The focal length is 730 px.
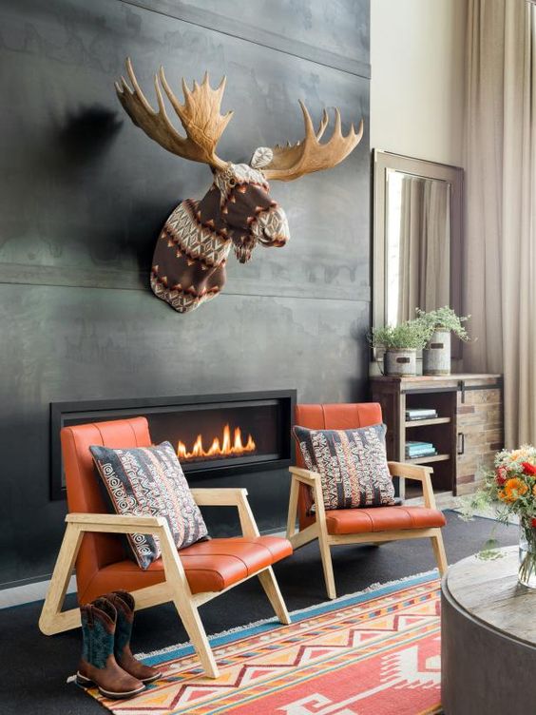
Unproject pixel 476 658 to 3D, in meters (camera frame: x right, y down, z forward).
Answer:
(0.59, 0.85, 2.07)

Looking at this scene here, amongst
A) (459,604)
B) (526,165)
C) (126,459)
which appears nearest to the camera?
(459,604)

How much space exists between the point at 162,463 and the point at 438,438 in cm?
264

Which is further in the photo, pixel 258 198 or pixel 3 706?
pixel 258 198

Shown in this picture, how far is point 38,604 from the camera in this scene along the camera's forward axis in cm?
330

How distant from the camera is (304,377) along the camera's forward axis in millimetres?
4473

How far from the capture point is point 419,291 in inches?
214

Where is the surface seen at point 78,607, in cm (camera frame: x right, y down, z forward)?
(-84, 111, 326)

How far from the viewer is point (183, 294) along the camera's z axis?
12.4 ft

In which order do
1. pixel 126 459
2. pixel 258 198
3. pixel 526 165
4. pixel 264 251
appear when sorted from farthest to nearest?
pixel 526 165
pixel 264 251
pixel 258 198
pixel 126 459

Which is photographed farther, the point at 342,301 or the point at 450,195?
the point at 450,195

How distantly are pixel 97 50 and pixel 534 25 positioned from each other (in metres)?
3.47

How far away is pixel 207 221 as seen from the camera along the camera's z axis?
12.1 feet

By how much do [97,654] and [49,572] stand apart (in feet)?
3.40

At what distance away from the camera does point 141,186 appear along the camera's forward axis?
374 cm

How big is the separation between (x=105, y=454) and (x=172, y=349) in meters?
1.11

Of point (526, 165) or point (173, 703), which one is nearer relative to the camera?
point (173, 703)

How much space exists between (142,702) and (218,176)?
2.36 metres

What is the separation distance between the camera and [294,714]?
7.55 feet

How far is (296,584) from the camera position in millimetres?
3523

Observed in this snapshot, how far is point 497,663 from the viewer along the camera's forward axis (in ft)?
6.57

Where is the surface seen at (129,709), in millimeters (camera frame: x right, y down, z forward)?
(-442, 1125, 2346)

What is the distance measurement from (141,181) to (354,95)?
175 cm
